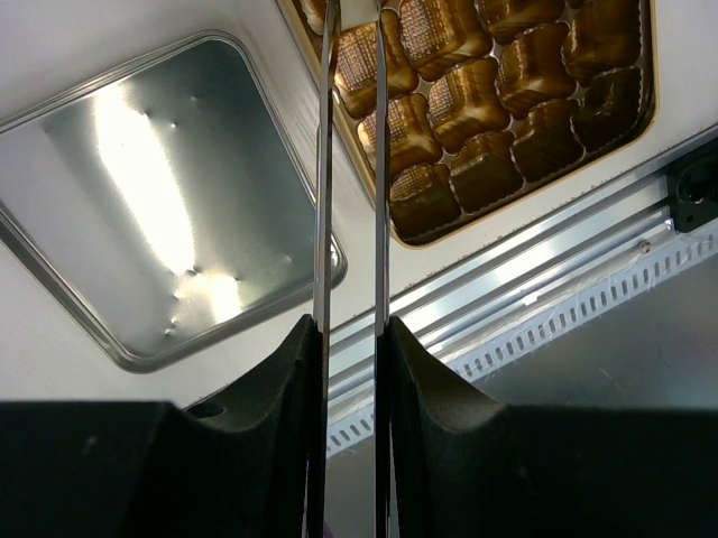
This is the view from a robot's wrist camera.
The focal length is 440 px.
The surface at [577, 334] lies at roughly 42.1 cm from the camera.
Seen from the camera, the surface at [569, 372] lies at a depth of 44.4 cm.
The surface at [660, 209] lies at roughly 37.4 cm from the camera.
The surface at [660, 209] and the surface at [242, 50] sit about 35.5 cm from each other.
